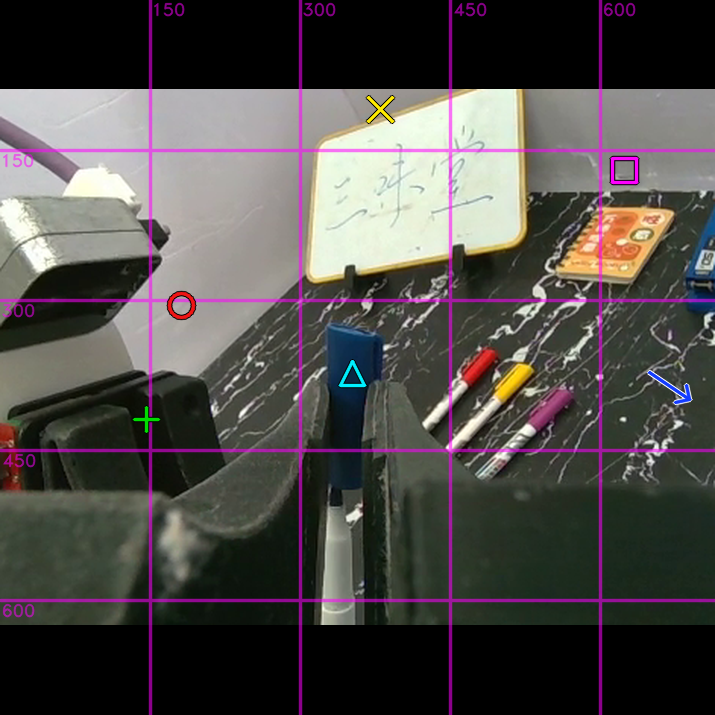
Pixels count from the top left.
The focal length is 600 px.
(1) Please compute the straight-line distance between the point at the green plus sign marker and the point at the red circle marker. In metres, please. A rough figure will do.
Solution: 0.64 m
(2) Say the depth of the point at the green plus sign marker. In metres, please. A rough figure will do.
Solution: 0.20 m
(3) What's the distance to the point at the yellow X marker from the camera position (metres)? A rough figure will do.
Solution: 0.85 m
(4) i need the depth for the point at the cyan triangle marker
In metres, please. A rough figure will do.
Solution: 0.14 m
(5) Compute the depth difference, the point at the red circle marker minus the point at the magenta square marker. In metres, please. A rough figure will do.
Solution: 0.17 m
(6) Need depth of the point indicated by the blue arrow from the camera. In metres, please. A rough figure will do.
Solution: 0.41 m
